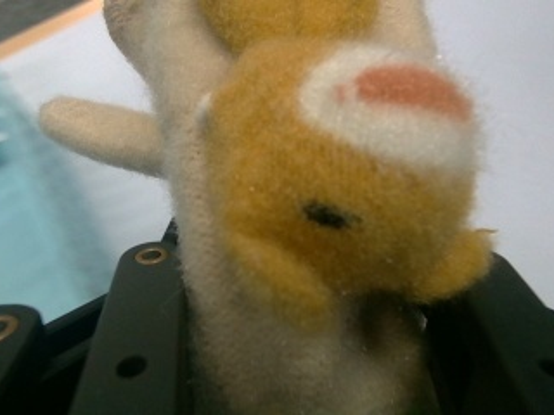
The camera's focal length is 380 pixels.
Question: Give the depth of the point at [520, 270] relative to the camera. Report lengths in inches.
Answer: 8.9 inches

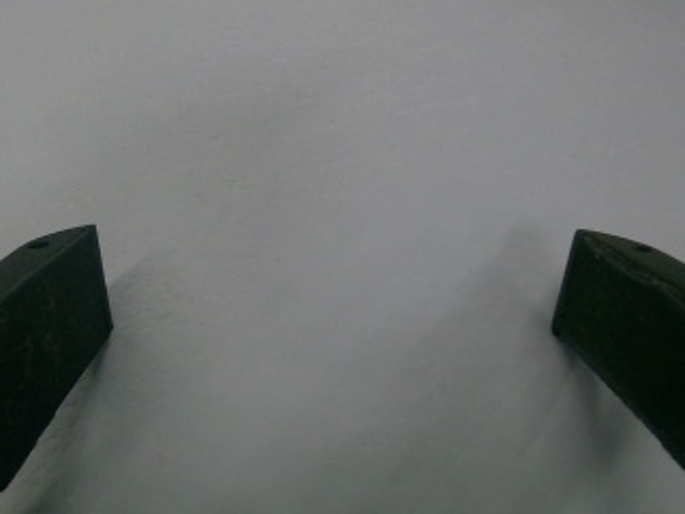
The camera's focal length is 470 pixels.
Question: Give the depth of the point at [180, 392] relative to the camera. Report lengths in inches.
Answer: 3.5 inches

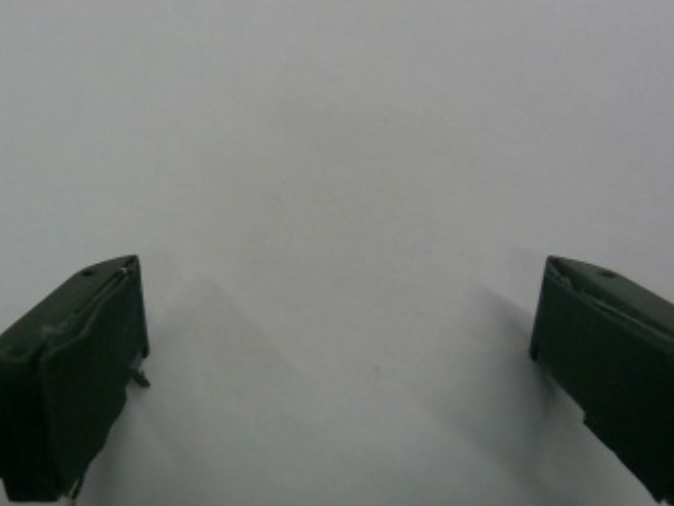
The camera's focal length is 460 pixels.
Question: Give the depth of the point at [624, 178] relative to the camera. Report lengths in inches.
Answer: 6.2 inches

